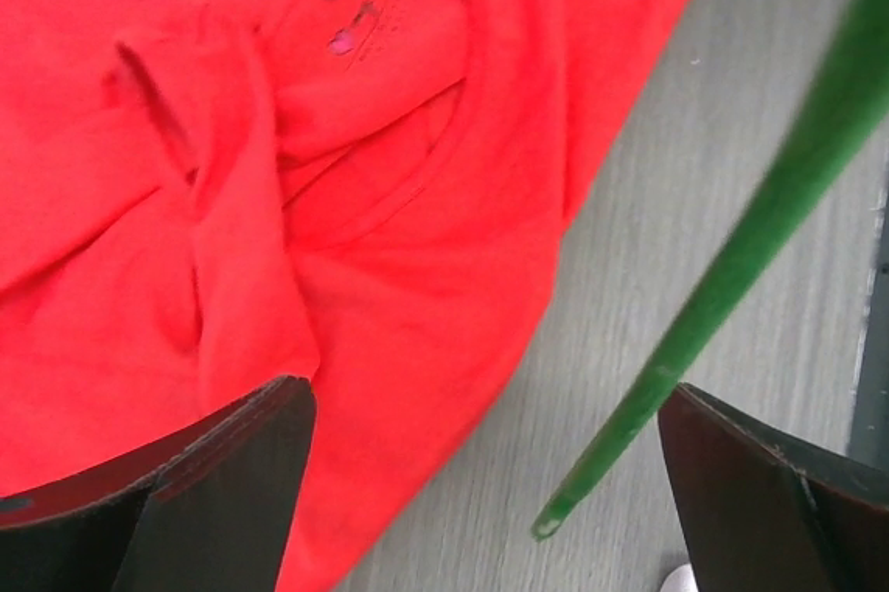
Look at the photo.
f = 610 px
Is the red fabric at (268,177) right of the gripper or left of it?
Left, that's it.
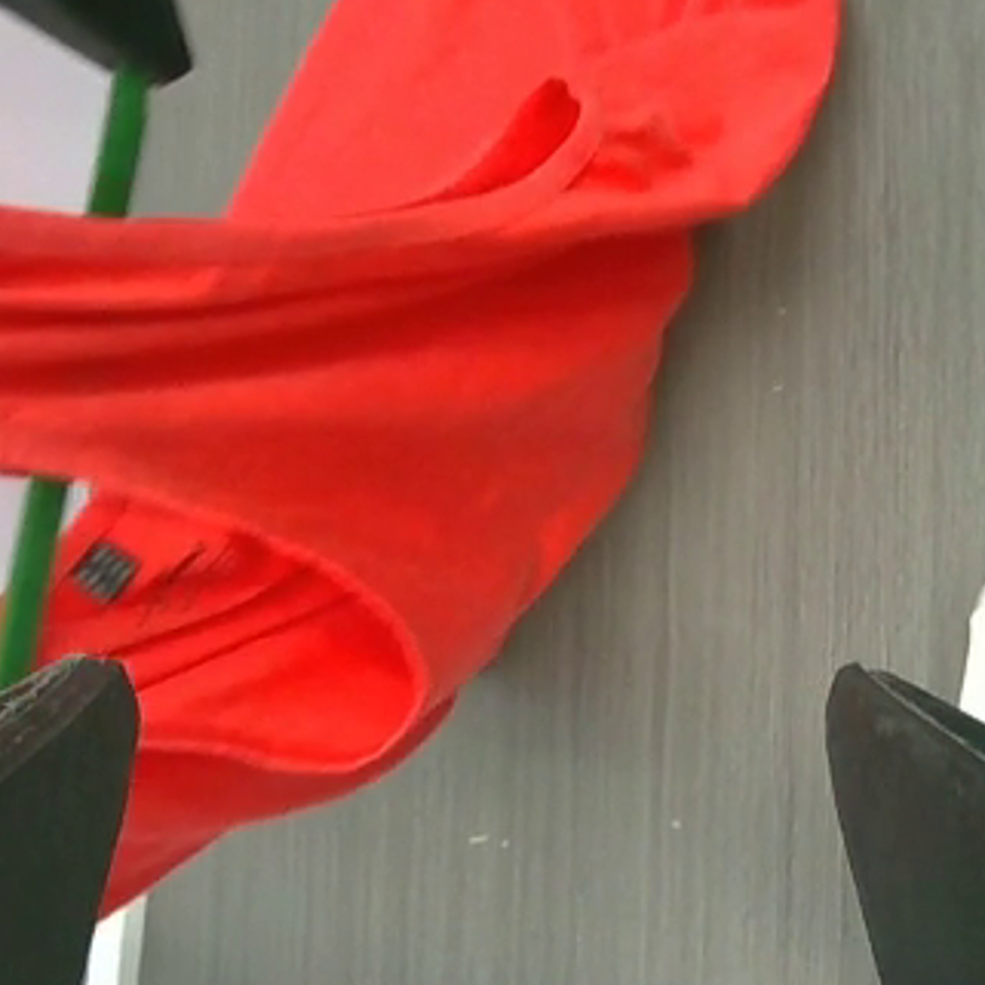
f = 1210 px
Is the red fabric at (351,400) right of the gripper or left of it?
Left, that's it.
